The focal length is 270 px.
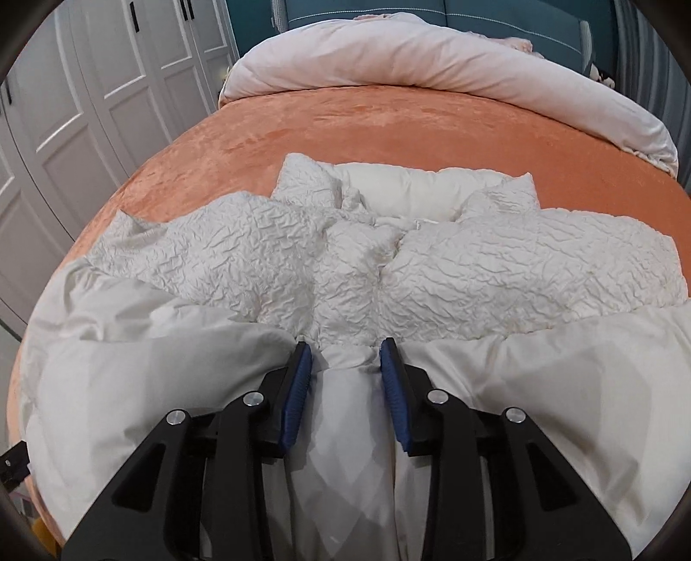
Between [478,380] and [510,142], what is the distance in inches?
15.87

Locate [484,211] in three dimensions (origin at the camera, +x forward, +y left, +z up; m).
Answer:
(0.165, -0.098, 0.050)

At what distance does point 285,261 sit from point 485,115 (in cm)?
52.5

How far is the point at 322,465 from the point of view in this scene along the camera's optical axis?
0.255 ft

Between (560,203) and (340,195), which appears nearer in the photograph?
(340,195)

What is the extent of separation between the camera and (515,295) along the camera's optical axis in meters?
0.104

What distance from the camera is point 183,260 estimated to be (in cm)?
13.0

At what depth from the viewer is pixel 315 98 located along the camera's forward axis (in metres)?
0.555

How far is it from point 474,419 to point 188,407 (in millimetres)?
98

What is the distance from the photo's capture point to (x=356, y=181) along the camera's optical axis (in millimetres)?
197

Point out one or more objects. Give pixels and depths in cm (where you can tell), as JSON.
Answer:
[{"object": "teal headboard", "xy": [345, 13]}, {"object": "rolled pale duvet", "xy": [432, 56]}, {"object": "large white padded jacket", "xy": [388, 268], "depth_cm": 13.3}]

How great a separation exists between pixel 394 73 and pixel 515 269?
70.5 cm

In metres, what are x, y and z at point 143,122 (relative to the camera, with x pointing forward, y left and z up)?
(0.847, 0.990, 0.789)

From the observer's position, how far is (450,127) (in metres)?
0.360

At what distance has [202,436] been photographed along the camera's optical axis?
0.060 m

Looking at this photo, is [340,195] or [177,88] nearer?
[340,195]

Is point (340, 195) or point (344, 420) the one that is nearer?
point (344, 420)

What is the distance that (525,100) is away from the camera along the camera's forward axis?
0.434 metres
